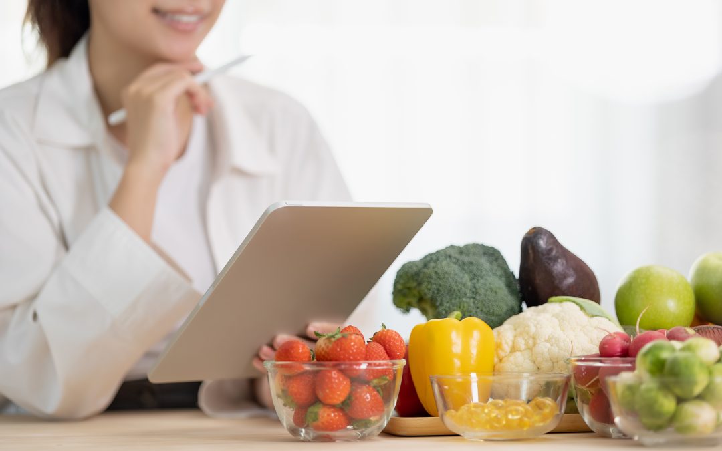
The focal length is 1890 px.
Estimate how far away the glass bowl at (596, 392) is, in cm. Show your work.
Edge pixels: (601, 357), (602, 436)
True size ≈ 7.0 cm
Apparent size = √((602 − 601)² + (436 − 357)²) = 79 px
Distance = focal length × true size / apparent size = 1890 × 7.0 / 79 = 167.5 cm
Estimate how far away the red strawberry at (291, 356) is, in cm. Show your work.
Edge pixels: (274, 356), (313, 356)
True size ≈ 3.4 cm
Apparent size = 313 − 274 = 39 px
Distance = focal length × true size / apparent size = 1890 × 3.4 / 39 = 164.8 cm
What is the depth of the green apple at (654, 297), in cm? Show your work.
Edge pixels: (614, 299), (694, 299)
True size ≈ 8.3 cm
Apparent size = 694 − 614 = 80 px
Distance = focal length × true size / apparent size = 1890 × 8.3 / 80 = 196.1 cm
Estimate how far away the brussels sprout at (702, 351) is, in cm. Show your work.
Edge pixels: (685, 340), (719, 359)
True size ≈ 3.3 cm
Apparent size = √((719 − 685)² + (359 − 340)²) = 39 px
Distance = focal length × true size / apparent size = 1890 × 3.3 / 39 = 159.9 cm
